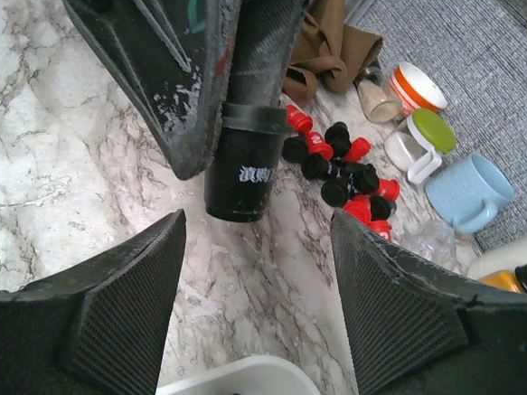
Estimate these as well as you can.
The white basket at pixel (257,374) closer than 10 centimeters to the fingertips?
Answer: No
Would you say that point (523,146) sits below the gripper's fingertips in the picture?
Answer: No
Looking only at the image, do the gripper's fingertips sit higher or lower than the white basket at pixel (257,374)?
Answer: Higher
